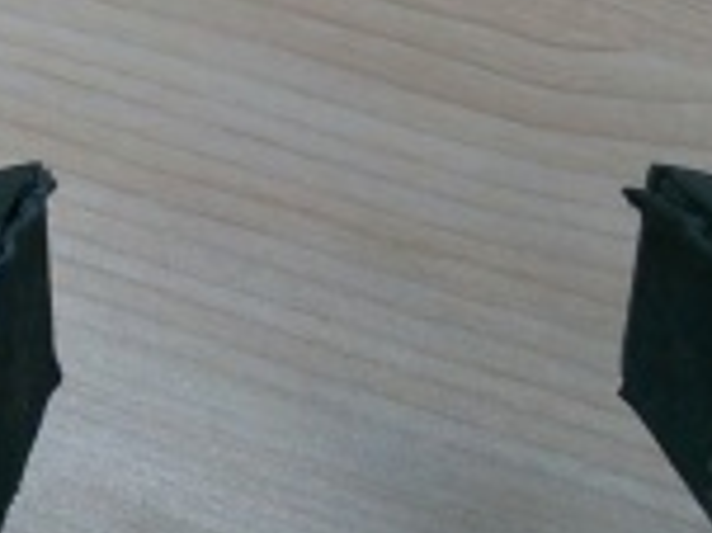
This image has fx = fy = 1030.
Estimate the camera's range to point (478, 337). Measure in centimetres. Digits only.
15.4
I want the one farther from the camera, point (704, 228) or point (346, 120).
point (346, 120)
Check whether the distance from the camera to point (91, 299) is below 24 centimetres. (Y/N)
Y
Find out if point (403, 521) is farther than 22 centimetres from the camera
(Y/N)
N
For this image, determine the depth of point (535, 313). Measure in centimetres. Digits only.
15.6
If I'm looking through this camera, how far away is point (82, 436) (centimetres)? Digits only.
14.1
Could you work out the distance between point (82, 436) and point (346, 120) (centimetres)? Digits only.
6.7
